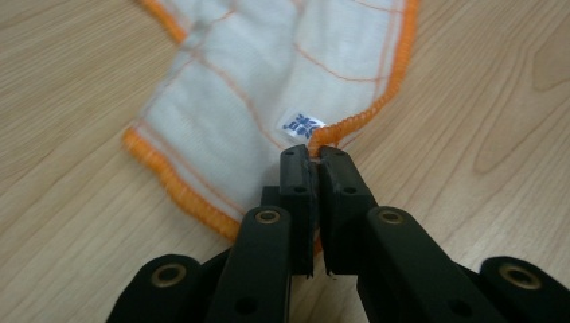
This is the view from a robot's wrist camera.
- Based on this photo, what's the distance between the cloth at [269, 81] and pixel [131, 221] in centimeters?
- A string stretched from the cloth at [269, 81] to pixel [131, 221] would measure 8 cm.
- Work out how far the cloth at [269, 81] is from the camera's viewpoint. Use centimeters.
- Measured from the camera, the cloth at [269, 81] is 12 cm away.
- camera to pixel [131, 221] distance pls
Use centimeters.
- Pixel [131, 221] appears at a camera distance of 11 cm.
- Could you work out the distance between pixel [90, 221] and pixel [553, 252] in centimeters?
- The actual distance between pixel [90, 221] and pixel [553, 252] is close to 17 cm.
